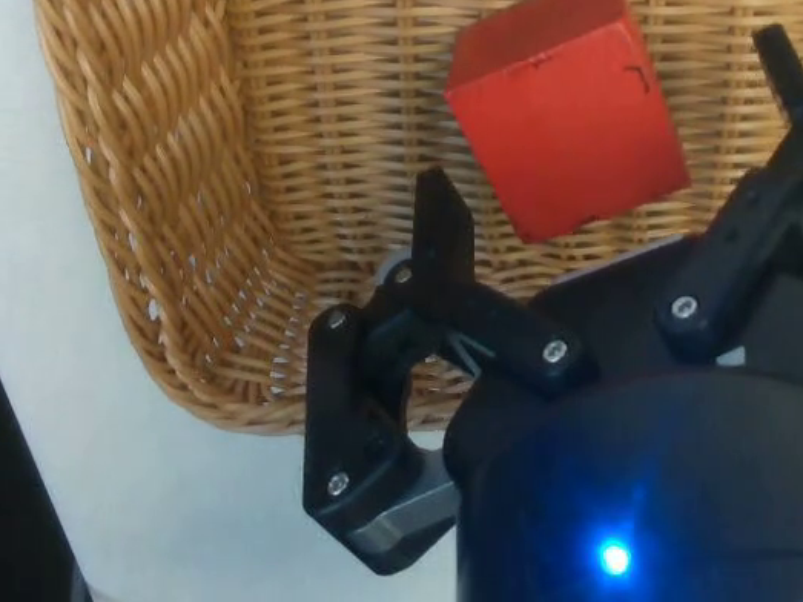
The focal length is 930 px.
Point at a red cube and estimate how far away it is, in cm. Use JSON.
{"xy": [568, 125], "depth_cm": 23.8}
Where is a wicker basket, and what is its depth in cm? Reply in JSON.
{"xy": [142, 172], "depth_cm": 26.0}
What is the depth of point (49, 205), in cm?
33.4
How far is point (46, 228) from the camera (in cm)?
33.9
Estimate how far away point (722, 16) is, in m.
0.27
